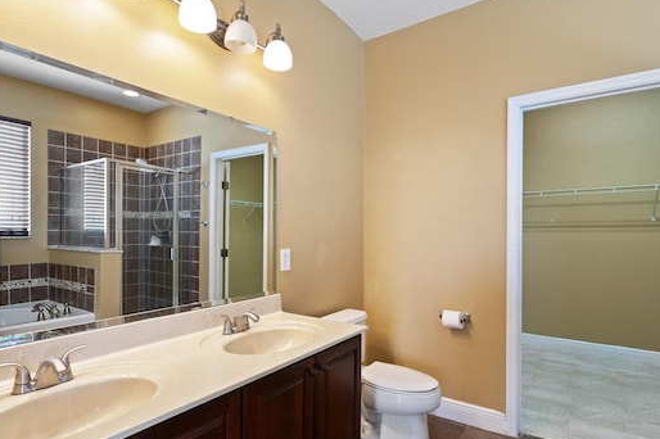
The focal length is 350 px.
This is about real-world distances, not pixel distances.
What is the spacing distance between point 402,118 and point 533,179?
2.21 metres

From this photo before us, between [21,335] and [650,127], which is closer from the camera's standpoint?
[21,335]

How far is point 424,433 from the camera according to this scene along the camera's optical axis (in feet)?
6.57

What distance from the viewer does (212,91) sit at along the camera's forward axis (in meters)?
1.68

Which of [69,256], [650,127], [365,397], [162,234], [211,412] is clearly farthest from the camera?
[650,127]

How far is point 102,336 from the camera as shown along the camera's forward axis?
1177mm

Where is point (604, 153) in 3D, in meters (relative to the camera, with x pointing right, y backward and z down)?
(2.74, -3.71, -0.65)

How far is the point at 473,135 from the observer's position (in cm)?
242

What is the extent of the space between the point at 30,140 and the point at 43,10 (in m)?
0.42

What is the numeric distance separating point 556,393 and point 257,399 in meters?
2.79

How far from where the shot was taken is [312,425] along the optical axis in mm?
1367

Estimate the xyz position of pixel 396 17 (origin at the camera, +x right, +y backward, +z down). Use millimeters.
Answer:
(455, -2573, -1408)

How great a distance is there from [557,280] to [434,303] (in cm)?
220

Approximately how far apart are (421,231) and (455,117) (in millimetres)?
812

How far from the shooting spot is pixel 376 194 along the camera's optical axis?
2.79m

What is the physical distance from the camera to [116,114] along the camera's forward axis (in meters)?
1.33

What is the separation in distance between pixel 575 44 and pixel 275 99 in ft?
5.78

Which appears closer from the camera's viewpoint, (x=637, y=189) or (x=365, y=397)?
(x=365, y=397)

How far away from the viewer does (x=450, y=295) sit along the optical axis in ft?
8.03

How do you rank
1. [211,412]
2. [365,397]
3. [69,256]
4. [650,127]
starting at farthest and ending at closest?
[650,127] > [365,397] > [69,256] > [211,412]

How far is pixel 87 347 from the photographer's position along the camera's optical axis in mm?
1130

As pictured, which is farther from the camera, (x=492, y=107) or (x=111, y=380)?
(x=492, y=107)

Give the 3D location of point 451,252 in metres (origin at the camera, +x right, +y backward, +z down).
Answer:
(0.83, -2.46, 0.23)
